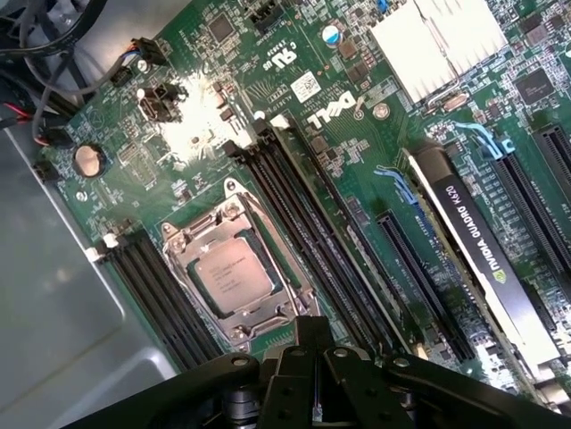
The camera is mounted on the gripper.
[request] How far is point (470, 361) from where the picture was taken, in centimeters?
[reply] About 19.5cm.
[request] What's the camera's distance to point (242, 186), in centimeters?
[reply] About 20.9cm.
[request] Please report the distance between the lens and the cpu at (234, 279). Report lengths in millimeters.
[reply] About 217mm.
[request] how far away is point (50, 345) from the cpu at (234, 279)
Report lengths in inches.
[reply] About 4.4in.
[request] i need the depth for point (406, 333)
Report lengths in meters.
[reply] About 0.191m.
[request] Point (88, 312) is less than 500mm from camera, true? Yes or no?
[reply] Yes.
